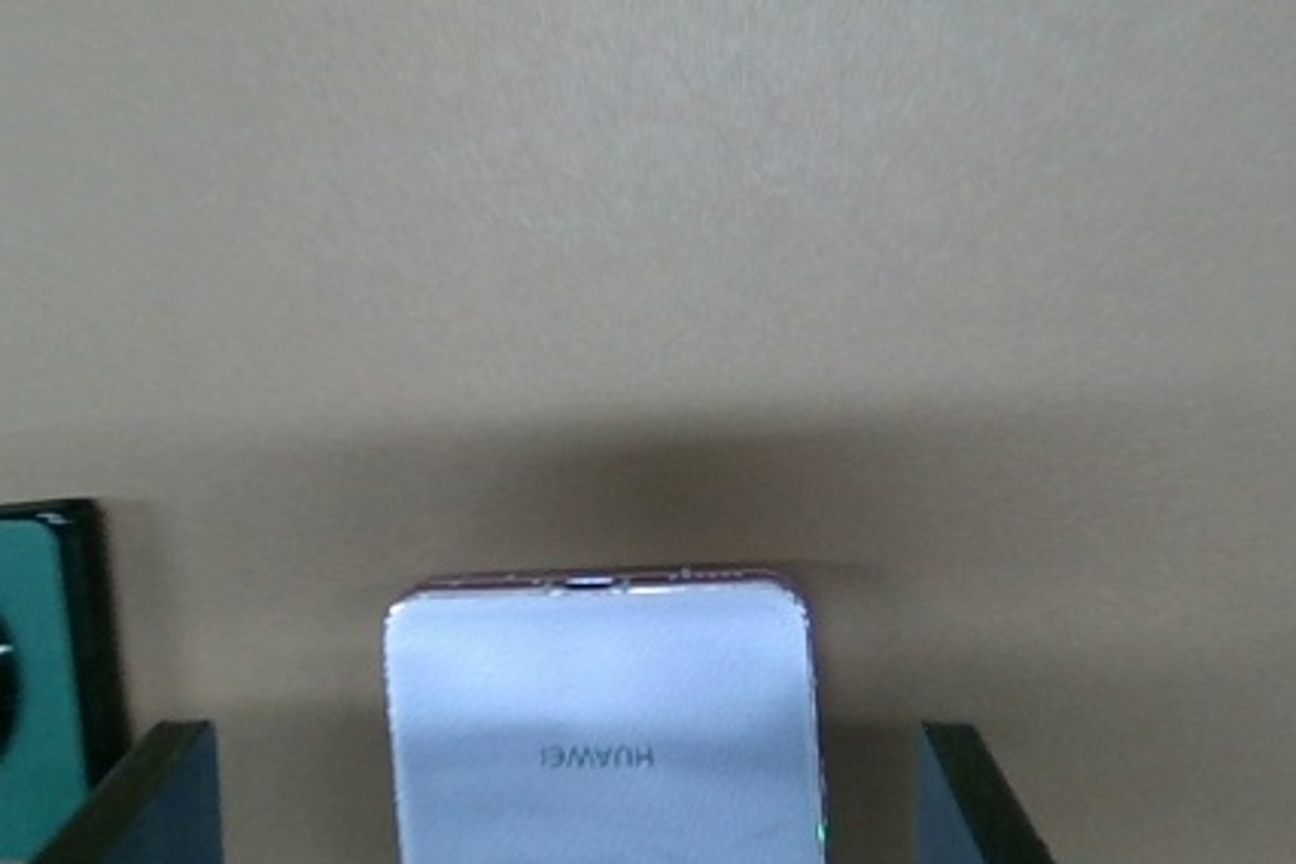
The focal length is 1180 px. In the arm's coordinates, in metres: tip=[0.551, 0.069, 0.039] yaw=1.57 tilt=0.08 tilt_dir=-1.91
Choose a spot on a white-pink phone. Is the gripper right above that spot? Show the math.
White-pink phone: pixel (603, 798)
Going straight down, the gripper lands at: (588, 689)
Gap right in the picture ≈ 0.002 m
Gap up in the picture ≈ -0.018 m
Picture right, in the arm's axes = (cos(yaw), sin(yaw)) = (cos(1.57), sin(1.57)) = (0.001, 1.000)
Picture up, in the arm's axes = (-sin(yaw), cos(yaw)) = (-1.000, 0.001)
Move = gap right × picture right + gap up × picture up = 0.002 × (0.001, 1.000) + (-0.018) × (-1.000, 0.001) = (0.018, 0.002) m
Target = tip + move = (0.551, 0.069) + (0.018, 0.002) = (0.569, 0.071) m
Length of the move = √(0.018² + 0.002²) = 0.018 m
Lined up (within 0.02 m)? 0.018 < 0.02, so yes
